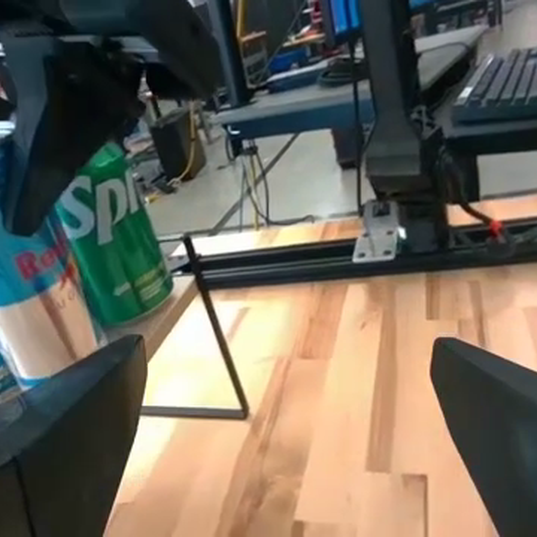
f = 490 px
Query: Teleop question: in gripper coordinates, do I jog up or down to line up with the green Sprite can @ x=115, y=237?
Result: down
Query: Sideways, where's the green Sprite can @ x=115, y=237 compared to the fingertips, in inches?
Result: 3.6 inches left
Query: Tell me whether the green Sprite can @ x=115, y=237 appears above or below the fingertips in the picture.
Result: above
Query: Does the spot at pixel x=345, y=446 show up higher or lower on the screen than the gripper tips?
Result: lower
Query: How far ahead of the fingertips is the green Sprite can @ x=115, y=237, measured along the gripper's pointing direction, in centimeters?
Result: around 19.2 centimeters
